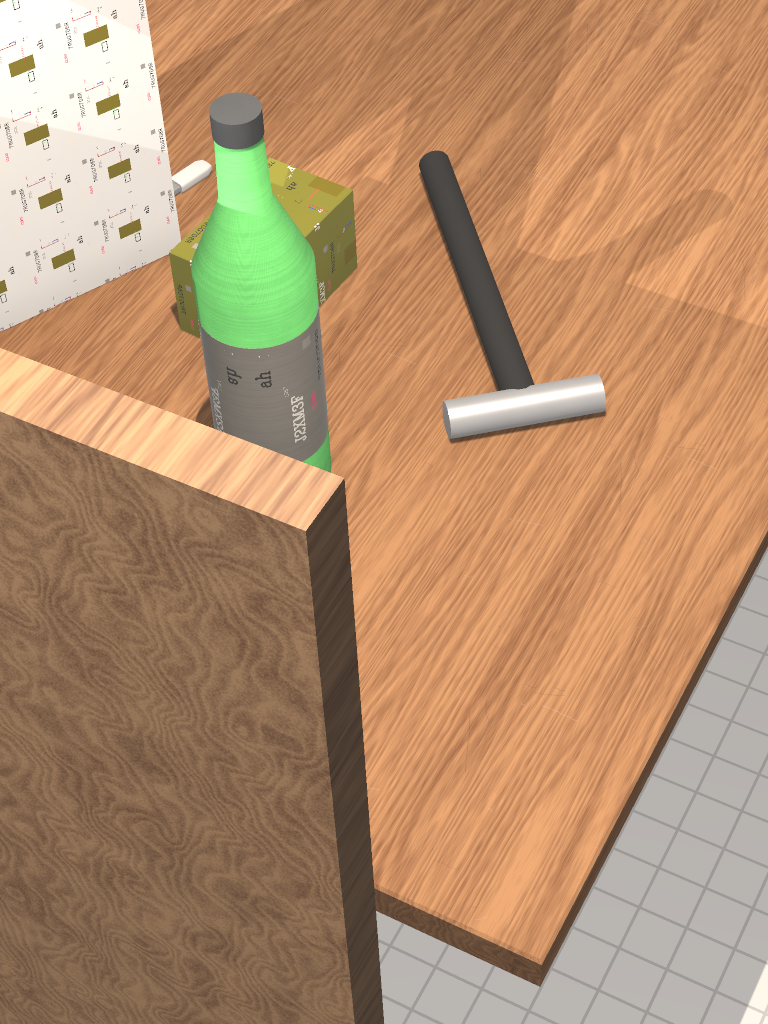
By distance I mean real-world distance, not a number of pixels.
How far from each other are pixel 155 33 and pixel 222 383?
1.864ft

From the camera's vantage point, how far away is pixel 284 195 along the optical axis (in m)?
1.35

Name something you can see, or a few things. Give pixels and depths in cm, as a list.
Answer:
- hammer (496,330): 132.0 cm
- plug (190,176): 147.1 cm

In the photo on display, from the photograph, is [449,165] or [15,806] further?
[449,165]

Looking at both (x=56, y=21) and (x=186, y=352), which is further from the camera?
(x=186, y=352)

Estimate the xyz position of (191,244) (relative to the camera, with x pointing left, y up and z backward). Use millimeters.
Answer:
(137, 190, -1315)

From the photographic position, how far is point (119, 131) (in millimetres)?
1320

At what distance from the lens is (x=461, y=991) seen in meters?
1.83

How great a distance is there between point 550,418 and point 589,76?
1.348ft

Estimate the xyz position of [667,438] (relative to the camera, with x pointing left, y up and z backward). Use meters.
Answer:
(-0.196, 0.051, -1.280)

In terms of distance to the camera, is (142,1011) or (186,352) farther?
(186,352)

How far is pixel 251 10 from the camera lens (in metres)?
1.64

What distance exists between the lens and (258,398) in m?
1.17

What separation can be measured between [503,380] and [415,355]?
0.08 meters

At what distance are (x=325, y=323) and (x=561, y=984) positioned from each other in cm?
79.4

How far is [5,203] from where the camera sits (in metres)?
1.30

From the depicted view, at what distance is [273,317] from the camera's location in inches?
44.06

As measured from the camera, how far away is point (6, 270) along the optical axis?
52.69 inches
